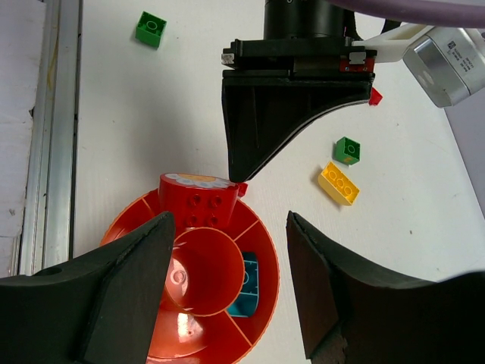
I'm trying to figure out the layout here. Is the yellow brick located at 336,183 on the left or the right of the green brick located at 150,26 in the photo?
Right.
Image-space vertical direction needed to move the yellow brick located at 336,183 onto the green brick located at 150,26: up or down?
Up.
